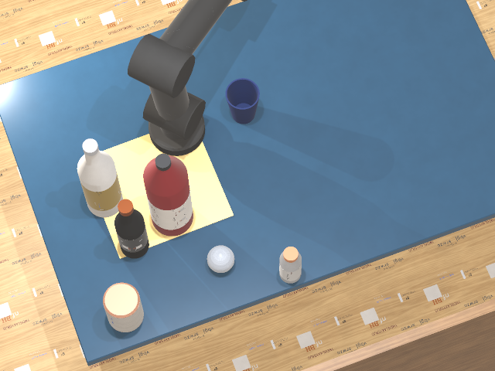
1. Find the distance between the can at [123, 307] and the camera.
Approximately 3.29 m.
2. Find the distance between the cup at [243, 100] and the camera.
Approximately 3.55 m.
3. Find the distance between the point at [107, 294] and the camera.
Approximately 3.30 m.
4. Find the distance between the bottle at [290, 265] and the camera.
Approximately 3.33 m.
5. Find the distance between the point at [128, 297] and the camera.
Approximately 3.30 m.
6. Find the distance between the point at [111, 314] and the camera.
Approximately 3.29 m.
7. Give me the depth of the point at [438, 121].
I'd say 3.55 m.
